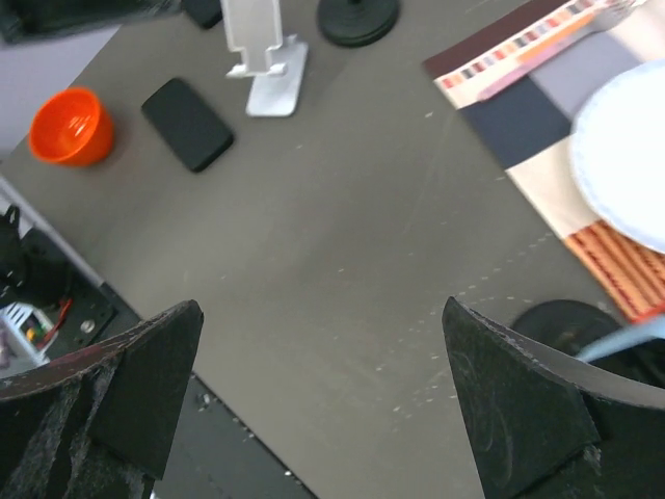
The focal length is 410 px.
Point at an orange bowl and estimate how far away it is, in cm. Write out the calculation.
Pixel: (71, 125)
Edges: (30, 127), (113, 127)
Size in pixels = 113 - 30 = 83 px
True size ≈ 11.0 cm
Depth = focal length × true size / size in pixels = 410 × 11.0 / 83 = 54.3 cm
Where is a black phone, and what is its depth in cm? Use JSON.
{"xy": [187, 123], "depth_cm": 54.4}
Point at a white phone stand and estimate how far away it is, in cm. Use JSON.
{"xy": [266, 62], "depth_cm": 47.5}
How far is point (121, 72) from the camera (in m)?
0.619
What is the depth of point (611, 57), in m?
0.443
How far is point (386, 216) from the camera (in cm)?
45.6
